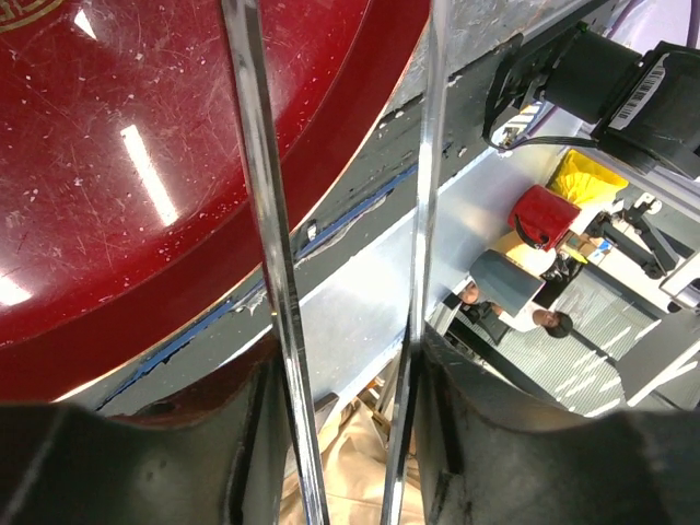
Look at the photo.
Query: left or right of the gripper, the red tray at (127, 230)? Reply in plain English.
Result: The lateral correction needed for the red tray is to the left.
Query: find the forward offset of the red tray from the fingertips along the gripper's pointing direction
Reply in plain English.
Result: In the gripper's forward direction, the gap from the tips to the red tray measures 3.0 centimeters.
